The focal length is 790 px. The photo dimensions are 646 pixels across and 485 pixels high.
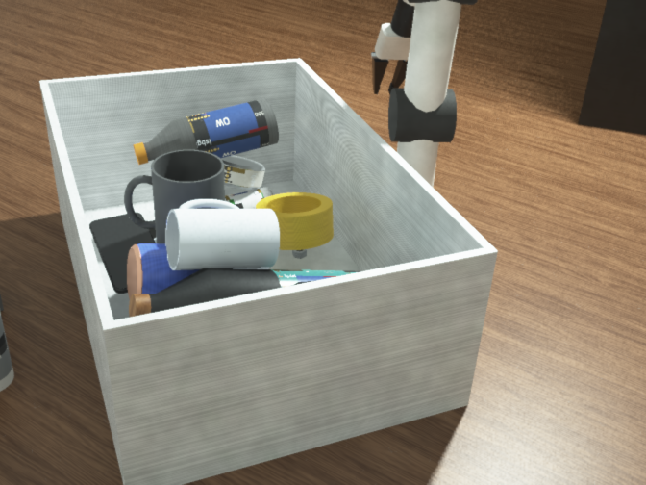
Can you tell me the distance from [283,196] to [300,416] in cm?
38.4

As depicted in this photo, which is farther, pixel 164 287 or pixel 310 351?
pixel 164 287

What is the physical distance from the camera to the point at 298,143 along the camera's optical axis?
4.360 ft

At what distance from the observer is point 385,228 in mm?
1050

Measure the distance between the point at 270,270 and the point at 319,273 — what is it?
0.198 feet

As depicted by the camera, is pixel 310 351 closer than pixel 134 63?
Yes

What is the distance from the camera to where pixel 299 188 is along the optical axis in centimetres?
136.3

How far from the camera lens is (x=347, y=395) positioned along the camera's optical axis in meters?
0.846

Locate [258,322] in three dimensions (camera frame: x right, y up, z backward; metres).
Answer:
(-0.061, -0.076, -0.746)

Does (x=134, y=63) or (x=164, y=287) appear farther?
(x=134, y=63)

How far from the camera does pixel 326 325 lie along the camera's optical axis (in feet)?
2.562

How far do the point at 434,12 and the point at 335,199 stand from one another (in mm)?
319

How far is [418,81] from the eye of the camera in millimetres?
1116

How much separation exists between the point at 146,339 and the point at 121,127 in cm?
59.7

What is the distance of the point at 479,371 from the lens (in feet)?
3.236

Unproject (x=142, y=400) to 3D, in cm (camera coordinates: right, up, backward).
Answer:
(-16.9, -14.8, -74.3)

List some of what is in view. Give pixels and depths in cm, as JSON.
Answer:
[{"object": "can", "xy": [242, 172], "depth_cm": 117.3}]

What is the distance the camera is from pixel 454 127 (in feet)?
3.781
